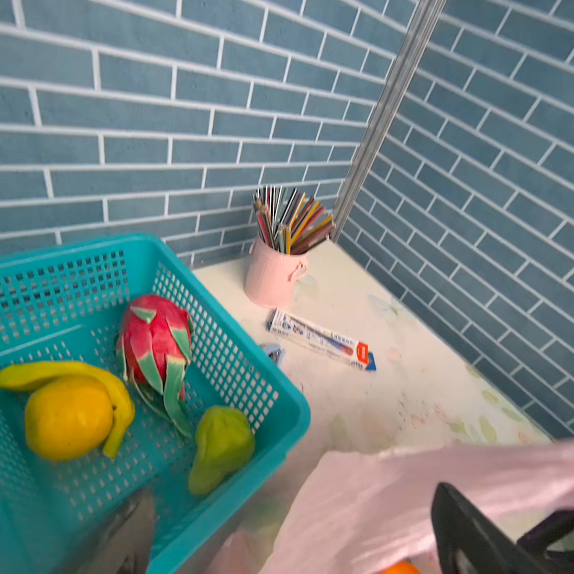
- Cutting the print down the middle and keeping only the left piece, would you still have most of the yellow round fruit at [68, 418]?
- yes
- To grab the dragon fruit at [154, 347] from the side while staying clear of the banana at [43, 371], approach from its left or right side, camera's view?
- right
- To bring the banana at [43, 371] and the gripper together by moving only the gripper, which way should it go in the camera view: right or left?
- left
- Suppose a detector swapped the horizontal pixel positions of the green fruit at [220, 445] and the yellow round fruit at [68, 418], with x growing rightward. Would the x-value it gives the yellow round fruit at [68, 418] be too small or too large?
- too large
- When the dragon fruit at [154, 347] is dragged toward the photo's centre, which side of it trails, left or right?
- left
